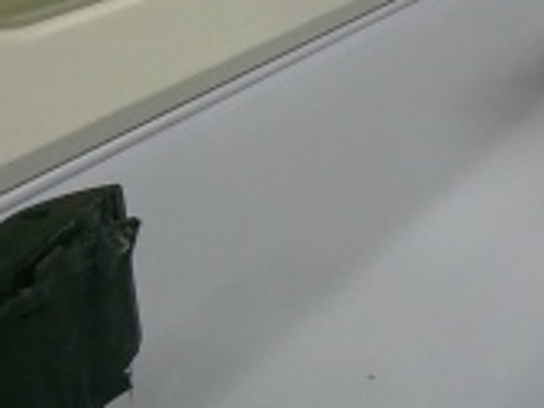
What's the distance to the surface at x=435, y=357 from the camera position?
Answer:
It's 7.0 inches away.
What is the depth value of the surface at x=238, y=43?
Answer:
I'd estimate 10.1 inches.
Is distance camera to the surface at x=1, y=114 smaller than 5 inches? Reply YES or NO.
Answer:
NO
Tell me the distance between the camera and the surface at x=506, y=147.
Answer:
Depth: 9.6 inches.
How far does the surface at x=11, y=1 sit from the surface at x=1, y=114?
Answer:
My estimate is 1.9 inches.
The surface at x=11, y=1 — depth?
Answer:
Estimated at 9.6 inches.
How far is the surface at x=354, y=212 from where the picture was taken?
Answer:
The surface at x=354, y=212 sits about 8.5 inches away.
